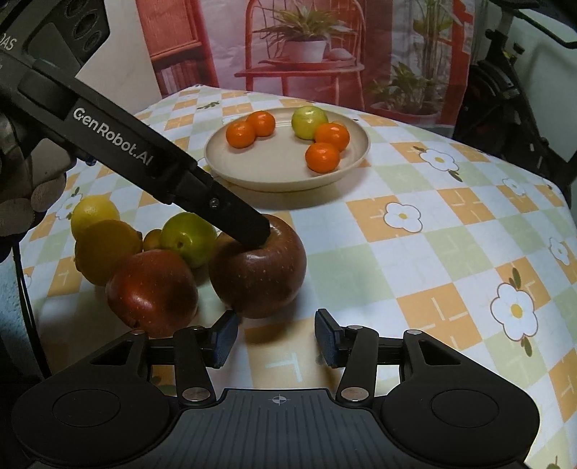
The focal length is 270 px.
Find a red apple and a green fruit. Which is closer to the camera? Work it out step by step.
Red apple: at (255, 282), depth: about 13.6 cm
Green fruit: at (307, 118), depth: about 30.7 cm
Depths: 13.6 < 30.7
Closer to the camera: red apple
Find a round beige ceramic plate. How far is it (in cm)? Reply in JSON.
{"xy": [273, 165], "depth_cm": 30.1}
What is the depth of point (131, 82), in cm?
95.5
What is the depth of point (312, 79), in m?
0.819
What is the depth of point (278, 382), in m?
0.157
